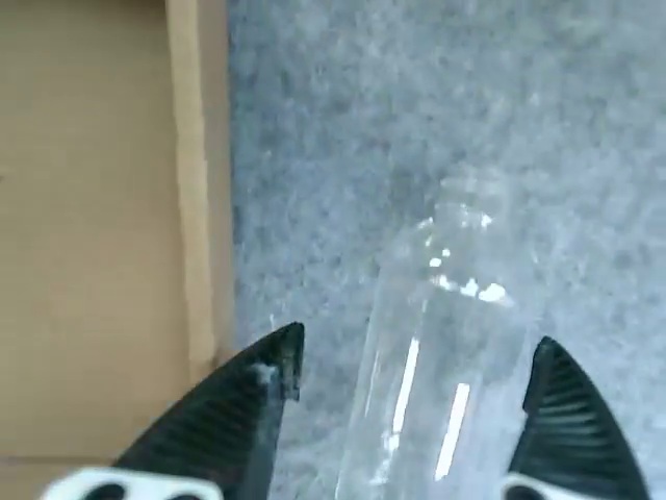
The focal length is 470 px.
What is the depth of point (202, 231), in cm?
10.1
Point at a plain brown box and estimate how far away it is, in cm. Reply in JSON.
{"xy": [117, 273], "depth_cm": 14.4}
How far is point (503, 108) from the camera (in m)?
0.14
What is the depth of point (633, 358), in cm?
15.6
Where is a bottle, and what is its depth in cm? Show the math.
Pixel: (444, 343)
Endpoints: (370, 327), (518, 356)
Size in pixels = √((518 − 370)² + (356 − 327)²) = 151 px
True size ≈ 4.9 cm
Depth = focal length × true size / size in pixels = 470 × 4.9 / 151 = 15.3 cm
